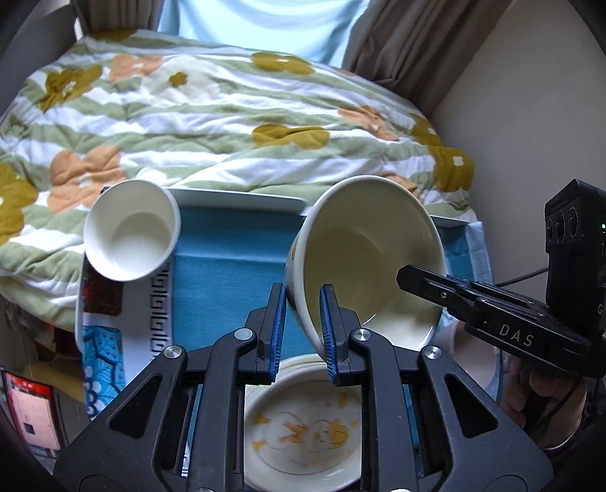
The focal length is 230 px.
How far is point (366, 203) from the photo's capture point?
14.0 cm

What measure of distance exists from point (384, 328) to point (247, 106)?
0.702 meters

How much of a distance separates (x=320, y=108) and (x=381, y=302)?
752mm

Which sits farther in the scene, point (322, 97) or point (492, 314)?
point (322, 97)

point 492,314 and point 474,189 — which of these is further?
point 474,189

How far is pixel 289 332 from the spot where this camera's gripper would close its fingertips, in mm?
141

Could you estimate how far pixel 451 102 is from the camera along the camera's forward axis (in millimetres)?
1002

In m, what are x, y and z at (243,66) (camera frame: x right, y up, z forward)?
(-0.220, 0.612, 0.679)

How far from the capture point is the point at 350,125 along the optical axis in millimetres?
701

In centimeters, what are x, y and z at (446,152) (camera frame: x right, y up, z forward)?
(58.0, 32.5, 77.9)

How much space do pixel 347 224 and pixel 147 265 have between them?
0.222m

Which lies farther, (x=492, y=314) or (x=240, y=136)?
(x=240, y=136)

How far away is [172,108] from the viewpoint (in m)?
0.528

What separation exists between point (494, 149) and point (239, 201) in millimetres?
1180

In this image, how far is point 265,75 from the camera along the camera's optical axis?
70.7 cm

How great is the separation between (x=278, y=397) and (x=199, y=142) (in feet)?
1.942

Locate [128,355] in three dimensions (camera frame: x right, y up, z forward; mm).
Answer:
(-187, -132, 171)

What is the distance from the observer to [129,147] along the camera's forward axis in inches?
18.00

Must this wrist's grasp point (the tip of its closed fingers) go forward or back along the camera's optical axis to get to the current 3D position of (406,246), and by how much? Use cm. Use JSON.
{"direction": "forward", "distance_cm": 2.1}

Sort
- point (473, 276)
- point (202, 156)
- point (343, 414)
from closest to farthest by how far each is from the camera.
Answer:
point (343, 414)
point (473, 276)
point (202, 156)

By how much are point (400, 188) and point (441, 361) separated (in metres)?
0.103

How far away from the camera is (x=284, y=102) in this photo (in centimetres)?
68.7

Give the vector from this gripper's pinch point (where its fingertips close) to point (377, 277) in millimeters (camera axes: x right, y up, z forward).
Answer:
(54, 3, 32)

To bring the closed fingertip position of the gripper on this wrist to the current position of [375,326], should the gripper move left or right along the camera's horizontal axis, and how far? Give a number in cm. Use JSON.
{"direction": "right", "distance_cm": 5.1}

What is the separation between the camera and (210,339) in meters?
0.216

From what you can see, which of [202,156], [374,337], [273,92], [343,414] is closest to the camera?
[374,337]

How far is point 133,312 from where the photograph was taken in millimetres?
195
